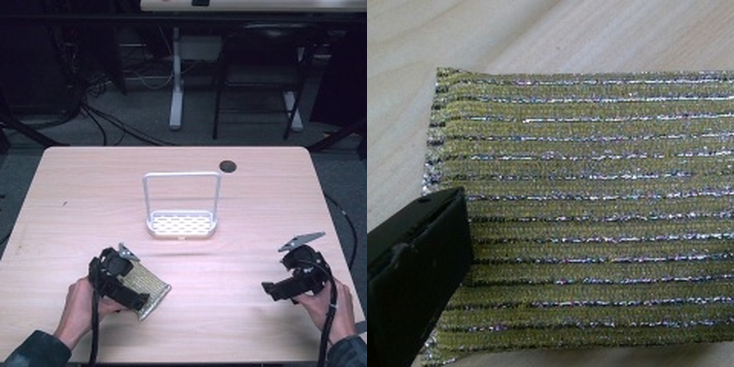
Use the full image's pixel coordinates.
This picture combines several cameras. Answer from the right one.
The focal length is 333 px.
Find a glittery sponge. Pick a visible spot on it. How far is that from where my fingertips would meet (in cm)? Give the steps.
Where the fingertips would meet: at (629, 205), depth ≈ 11.4 cm
Glittery sponge: at (624, 205), depth ≈ 10.8 cm
Ahead = object depth - fingertip depth = 10.8 - 11.4 = -0.6 cm
Right of the fingertips ≈ -0.2 cm
Down from the fingertips ≈ 0.0 cm
Straight-line distance = √(ahead² + right² + down²) = √((-0.6)² + (-0.2)² + 0.0²) = 0.6 cm
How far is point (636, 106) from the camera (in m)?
0.116
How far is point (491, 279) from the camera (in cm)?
10.2
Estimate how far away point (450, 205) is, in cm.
7.9
